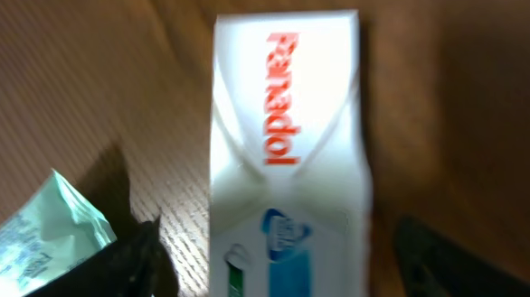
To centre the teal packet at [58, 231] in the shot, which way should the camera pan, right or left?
left
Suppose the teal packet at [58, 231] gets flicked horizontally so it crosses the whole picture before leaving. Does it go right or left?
right
